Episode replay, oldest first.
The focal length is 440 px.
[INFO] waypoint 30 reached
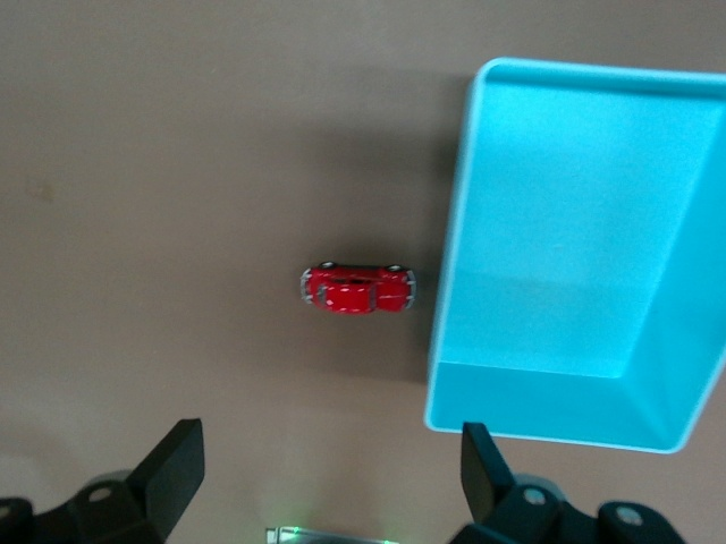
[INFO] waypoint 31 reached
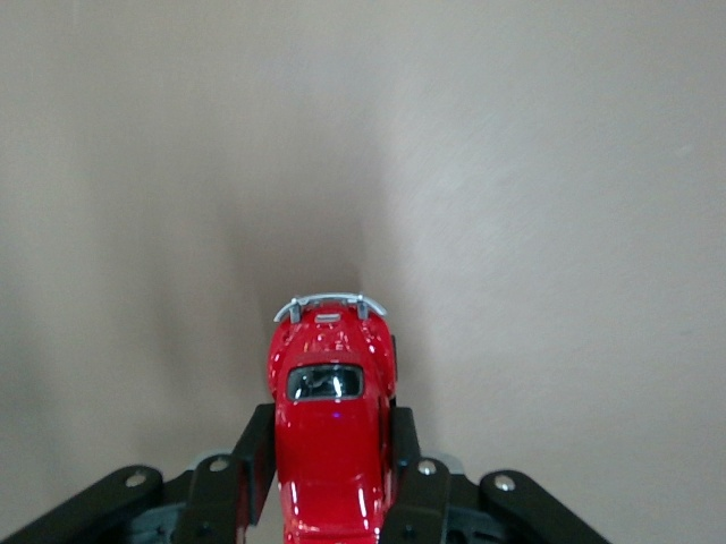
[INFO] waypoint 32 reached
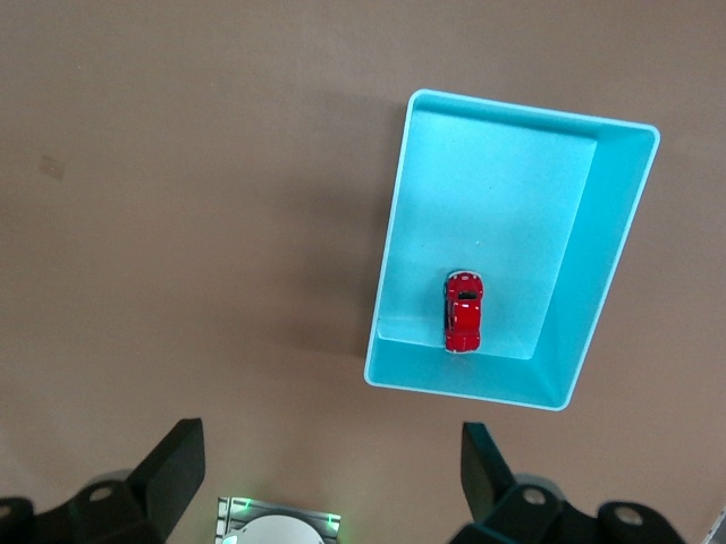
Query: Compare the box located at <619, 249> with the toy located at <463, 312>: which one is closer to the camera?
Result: the box
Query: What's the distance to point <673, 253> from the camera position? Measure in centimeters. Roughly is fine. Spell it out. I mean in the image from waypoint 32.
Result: fifty-four centimetres
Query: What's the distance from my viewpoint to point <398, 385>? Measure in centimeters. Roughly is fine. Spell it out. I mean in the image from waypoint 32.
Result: fifty centimetres
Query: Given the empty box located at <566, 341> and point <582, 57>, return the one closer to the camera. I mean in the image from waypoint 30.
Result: point <582, 57>
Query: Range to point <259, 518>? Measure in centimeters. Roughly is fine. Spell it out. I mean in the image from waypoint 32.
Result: sixty-nine centimetres
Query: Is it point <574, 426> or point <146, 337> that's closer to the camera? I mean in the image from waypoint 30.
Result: point <574, 426>
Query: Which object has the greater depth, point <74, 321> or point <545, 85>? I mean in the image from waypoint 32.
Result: point <74, 321>
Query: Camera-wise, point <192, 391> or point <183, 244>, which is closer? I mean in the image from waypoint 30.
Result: point <183, 244>
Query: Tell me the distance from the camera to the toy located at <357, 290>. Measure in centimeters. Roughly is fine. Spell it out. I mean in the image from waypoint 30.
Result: forty-two centimetres
